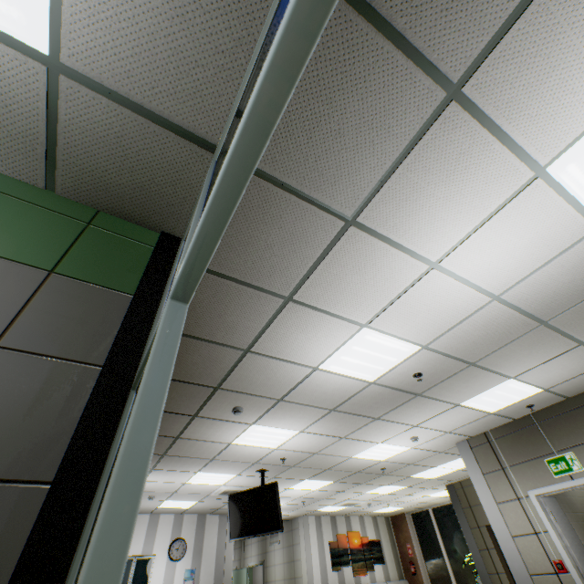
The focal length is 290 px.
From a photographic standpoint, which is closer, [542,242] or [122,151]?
[122,151]

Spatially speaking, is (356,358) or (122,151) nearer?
(122,151)

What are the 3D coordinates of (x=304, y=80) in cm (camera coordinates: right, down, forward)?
(7, -120, 166)

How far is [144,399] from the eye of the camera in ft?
2.47

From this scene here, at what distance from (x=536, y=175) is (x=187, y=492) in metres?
9.90

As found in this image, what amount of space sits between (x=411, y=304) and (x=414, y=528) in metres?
15.1

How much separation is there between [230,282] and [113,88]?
61.6 inches

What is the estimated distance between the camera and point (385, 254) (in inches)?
102

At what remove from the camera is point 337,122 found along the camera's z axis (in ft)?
6.00

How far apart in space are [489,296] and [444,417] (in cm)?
339

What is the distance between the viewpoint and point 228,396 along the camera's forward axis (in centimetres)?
429

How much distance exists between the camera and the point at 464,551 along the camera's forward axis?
36.8 ft

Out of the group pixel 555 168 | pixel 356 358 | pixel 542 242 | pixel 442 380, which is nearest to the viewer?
pixel 555 168

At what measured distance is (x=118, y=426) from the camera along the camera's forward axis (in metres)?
1.31

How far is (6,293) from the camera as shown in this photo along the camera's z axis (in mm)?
1455

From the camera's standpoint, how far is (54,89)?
1.62 meters

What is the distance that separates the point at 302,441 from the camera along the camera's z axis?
19.2ft

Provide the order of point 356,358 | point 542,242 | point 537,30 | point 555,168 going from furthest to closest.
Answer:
point 356,358, point 542,242, point 555,168, point 537,30

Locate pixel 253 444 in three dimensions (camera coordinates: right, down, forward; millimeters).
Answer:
(-770, 3034, 5797)

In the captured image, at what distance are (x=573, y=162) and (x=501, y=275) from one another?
109 cm

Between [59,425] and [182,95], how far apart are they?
5.84ft

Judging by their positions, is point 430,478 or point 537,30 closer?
point 537,30

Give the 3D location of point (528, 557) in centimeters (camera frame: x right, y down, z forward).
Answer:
(408, 457, 503)
